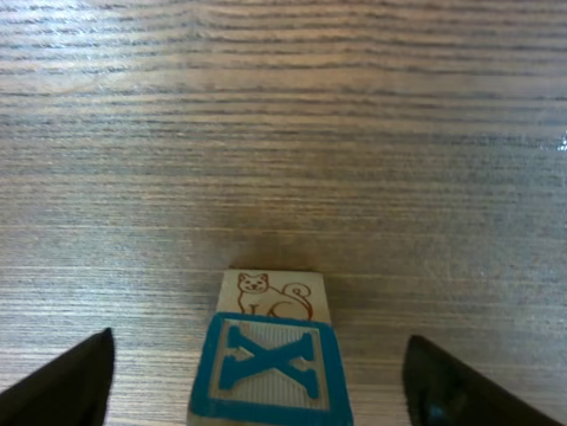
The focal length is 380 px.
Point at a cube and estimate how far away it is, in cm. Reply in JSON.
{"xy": [271, 380], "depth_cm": 7.6}
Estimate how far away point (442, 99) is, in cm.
10.2
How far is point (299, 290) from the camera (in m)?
0.112
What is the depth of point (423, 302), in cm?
12.5
